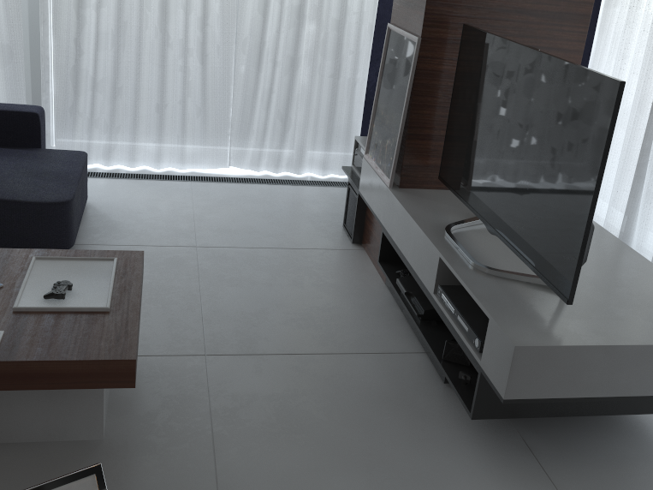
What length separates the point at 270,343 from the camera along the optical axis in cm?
311

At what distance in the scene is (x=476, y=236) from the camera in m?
3.07

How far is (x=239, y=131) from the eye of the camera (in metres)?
5.03

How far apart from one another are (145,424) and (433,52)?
197 cm

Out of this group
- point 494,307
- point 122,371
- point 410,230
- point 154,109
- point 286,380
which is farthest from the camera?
point 154,109

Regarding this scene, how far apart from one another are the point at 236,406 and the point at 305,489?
1.53ft

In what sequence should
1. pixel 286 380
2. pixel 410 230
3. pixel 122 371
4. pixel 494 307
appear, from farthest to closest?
pixel 410 230 > pixel 286 380 > pixel 494 307 > pixel 122 371

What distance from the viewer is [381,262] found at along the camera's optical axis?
12.0 feet

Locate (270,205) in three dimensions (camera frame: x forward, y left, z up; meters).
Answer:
(4.62, 0.34, 0.24)

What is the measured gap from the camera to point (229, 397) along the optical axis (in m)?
2.74

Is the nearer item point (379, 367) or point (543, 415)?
point (543, 415)

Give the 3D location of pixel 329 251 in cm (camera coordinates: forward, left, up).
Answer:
(405, -1, -3)

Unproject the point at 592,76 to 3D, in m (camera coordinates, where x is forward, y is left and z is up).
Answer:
(2.23, -0.79, 0.50)

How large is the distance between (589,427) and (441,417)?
0.55 m

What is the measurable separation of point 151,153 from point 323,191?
1166mm

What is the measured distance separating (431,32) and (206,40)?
190 centimetres

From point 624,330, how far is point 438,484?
2.52 feet

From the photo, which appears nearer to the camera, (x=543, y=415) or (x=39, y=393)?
(x=39, y=393)

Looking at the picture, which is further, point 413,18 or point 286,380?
point 413,18

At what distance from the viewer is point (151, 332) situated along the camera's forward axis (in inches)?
122

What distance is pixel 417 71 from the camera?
334cm

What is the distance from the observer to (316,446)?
2.54 meters

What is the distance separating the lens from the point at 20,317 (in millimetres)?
2433
